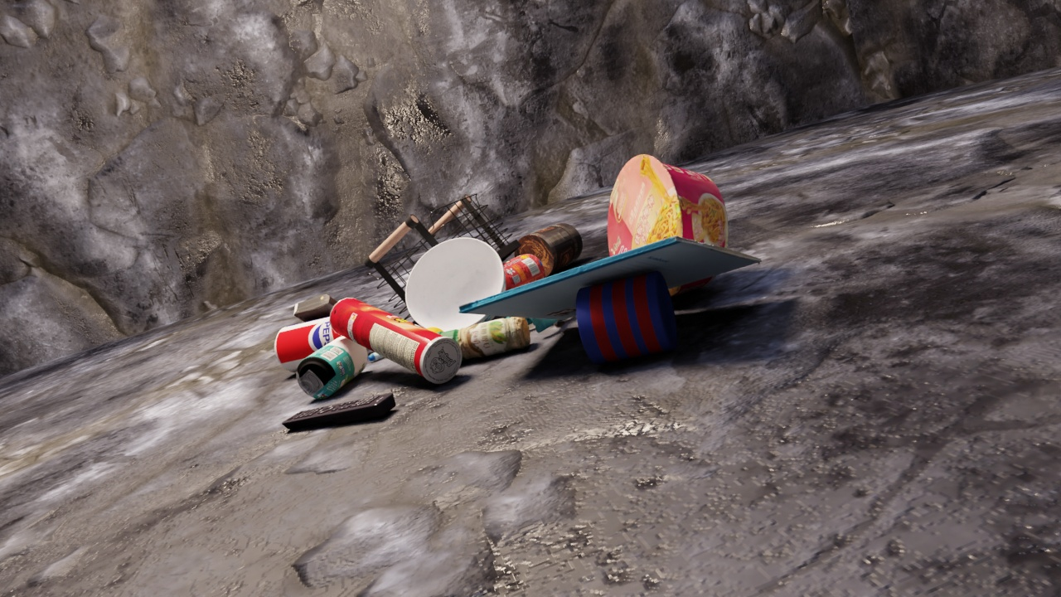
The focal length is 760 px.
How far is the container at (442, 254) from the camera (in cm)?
122.1
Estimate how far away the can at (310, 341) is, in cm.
110.6
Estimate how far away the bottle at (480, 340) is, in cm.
88.2
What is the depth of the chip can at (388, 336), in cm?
89.5
